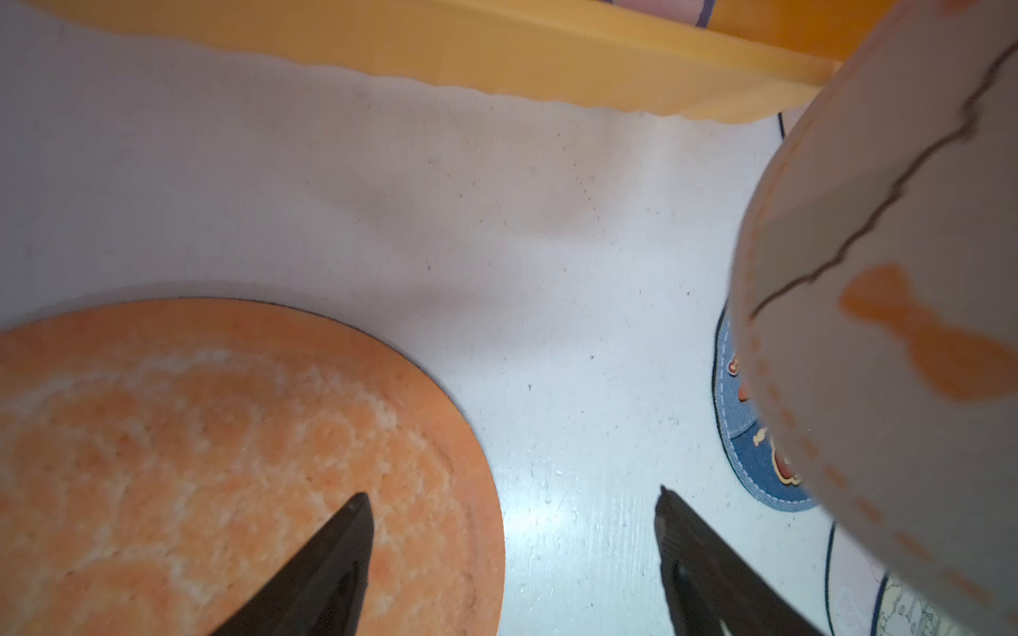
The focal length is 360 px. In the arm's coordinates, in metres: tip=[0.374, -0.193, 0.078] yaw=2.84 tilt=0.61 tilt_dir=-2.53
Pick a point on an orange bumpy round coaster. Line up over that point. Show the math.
Orange bumpy round coaster: at (193, 441)
Spot straight below the gripper: (453, 443)
Gap right in the picture: about -0.087 m
Gap up in the picture: about 0.012 m
Picture right, in the arm's axes = (cos(yaw), sin(yaw)) = (cos(2.84), sin(2.84)) = (-0.955, 0.297)
Picture up, in the arm's axes = (-sin(yaw), cos(yaw)) = (-0.297, -0.955)
Move = gap right * picture right + gap up * picture up = -0.087 * (-0.955, 0.297) + 0.012 * (-0.297, -0.955) = (0.080, -0.037) m
Target = tip + move = (0.374, -0.193) + (0.080, -0.037) = (0.454, -0.230) m
Length of the move = sqrt(0.080^2 + (-0.037)^2) = 0.088 m
Lined up before moving (within 0.02 m)? 0.088 >= 0.02, so no
